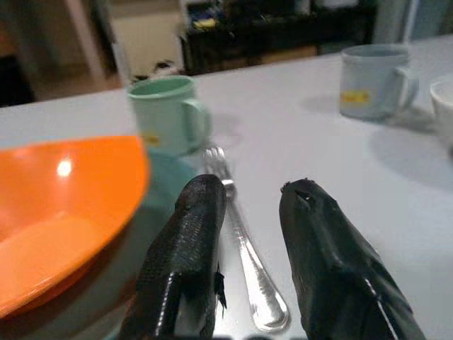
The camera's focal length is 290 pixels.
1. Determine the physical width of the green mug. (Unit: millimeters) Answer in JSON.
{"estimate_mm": 78}
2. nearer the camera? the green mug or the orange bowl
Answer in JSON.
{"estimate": "orange bowl"}
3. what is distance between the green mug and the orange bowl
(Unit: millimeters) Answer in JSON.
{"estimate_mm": 137}
